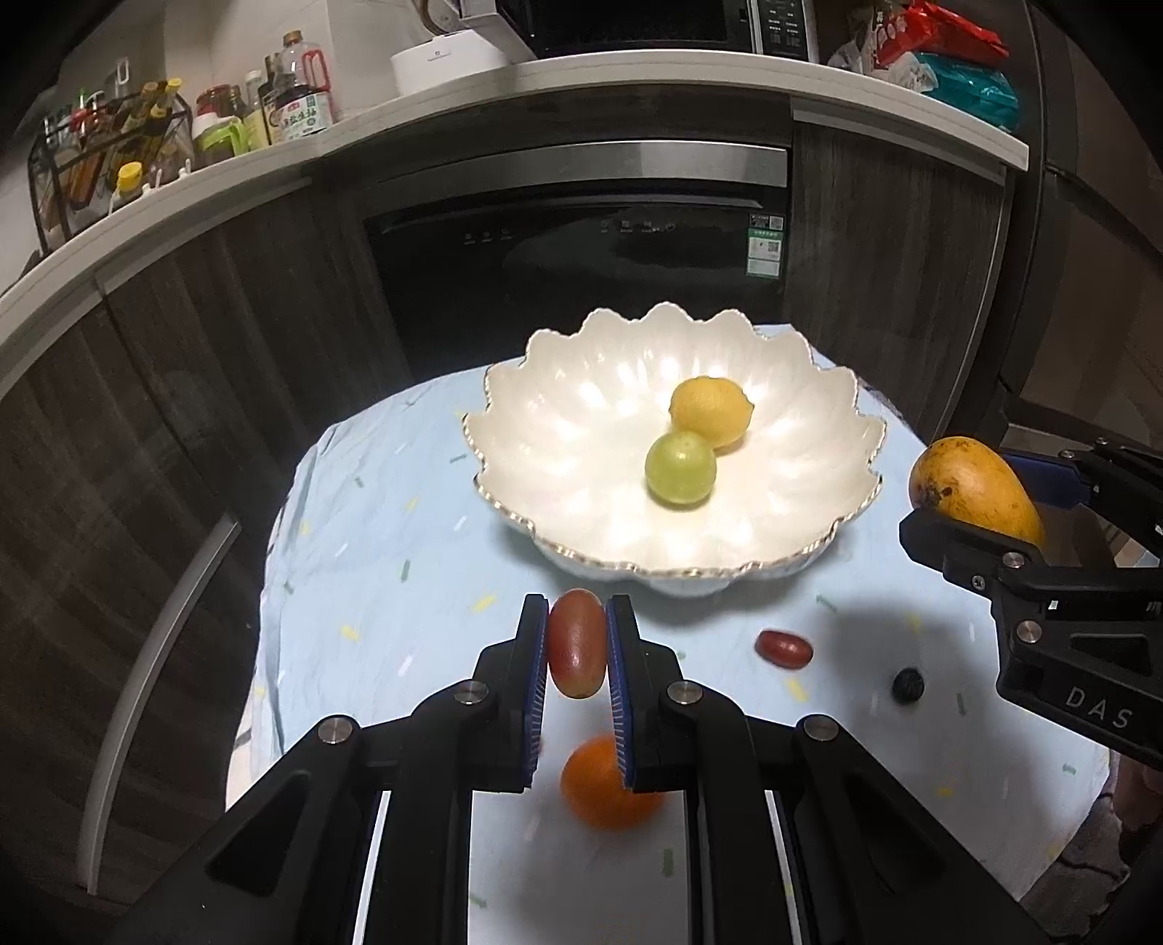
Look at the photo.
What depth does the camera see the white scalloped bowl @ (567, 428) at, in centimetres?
Relative to the camera, the white scalloped bowl @ (567, 428) sits at a depth of 35.3 centimetres.
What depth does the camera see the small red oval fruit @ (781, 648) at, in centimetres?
Relative to the camera, the small red oval fruit @ (781, 648) sits at a depth of 21.2 centimetres.
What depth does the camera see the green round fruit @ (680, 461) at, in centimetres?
Relative to the camera, the green round fruit @ (680, 461) sits at a depth of 27.3 centimetres.
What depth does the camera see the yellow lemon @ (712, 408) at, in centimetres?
Relative to the camera, the yellow lemon @ (712, 408) sits at a depth of 29.5 centimetres.
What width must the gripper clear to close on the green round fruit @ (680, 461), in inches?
The real width of the green round fruit @ (680, 461) is roughly 1.8 inches.
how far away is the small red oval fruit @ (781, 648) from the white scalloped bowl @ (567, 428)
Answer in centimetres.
Going straight from the white scalloped bowl @ (567, 428) to the small red oval fruit @ (781, 648) covers 22.7 centimetres.
